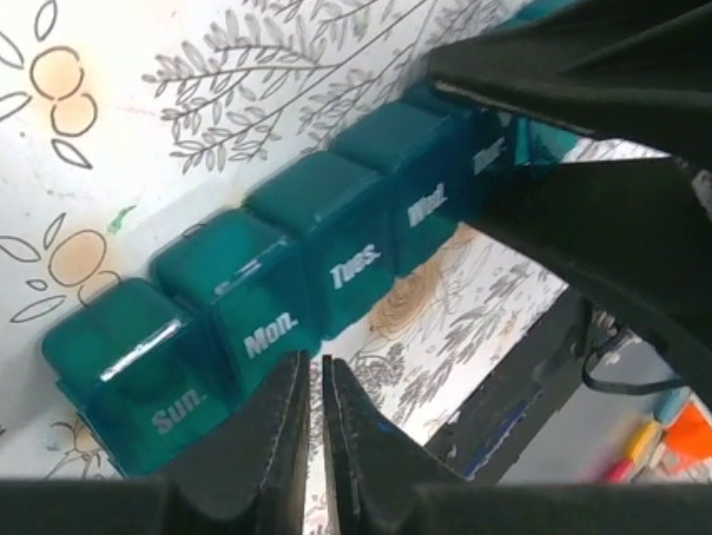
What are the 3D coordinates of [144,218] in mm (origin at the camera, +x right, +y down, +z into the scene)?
(-45, -10, 138)

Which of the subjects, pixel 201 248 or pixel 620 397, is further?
pixel 620 397

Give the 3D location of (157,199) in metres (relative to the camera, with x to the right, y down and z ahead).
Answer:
(-0.042, -0.014, 0.139)

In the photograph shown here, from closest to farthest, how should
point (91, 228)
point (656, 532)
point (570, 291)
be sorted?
point (656, 532)
point (91, 228)
point (570, 291)

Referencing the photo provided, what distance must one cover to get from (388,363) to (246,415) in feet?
0.487

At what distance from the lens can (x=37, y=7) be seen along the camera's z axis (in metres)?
0.105

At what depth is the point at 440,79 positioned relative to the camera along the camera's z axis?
6.86 inches

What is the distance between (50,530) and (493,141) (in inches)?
6.78

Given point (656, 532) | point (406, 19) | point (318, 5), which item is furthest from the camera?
point (406, 19)

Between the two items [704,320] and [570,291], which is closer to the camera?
[704,320]

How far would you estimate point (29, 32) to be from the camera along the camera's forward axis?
0.106m

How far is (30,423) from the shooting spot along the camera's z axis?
136mm

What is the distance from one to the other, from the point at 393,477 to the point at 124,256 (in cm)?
8.5

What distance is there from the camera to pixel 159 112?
131mm

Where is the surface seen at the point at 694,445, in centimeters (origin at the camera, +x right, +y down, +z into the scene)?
(113.2, 59.7, 222.0)

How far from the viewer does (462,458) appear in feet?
1.185

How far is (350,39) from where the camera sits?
6.42 inches

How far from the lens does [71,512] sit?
0.032 m

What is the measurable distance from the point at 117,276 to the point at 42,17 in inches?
2.13

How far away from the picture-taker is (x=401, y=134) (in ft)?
0.541

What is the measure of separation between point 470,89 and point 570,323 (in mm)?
267

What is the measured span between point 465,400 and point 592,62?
0.672ft

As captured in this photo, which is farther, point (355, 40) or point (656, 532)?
point (355, 40)
